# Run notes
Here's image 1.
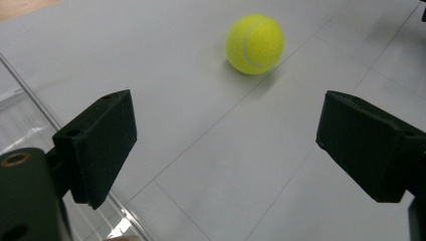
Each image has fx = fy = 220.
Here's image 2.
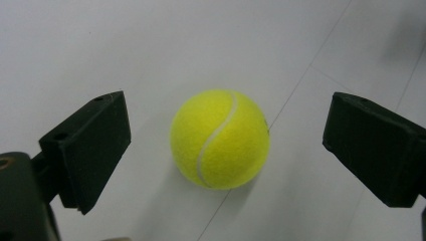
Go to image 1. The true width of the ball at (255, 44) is 64 mm.
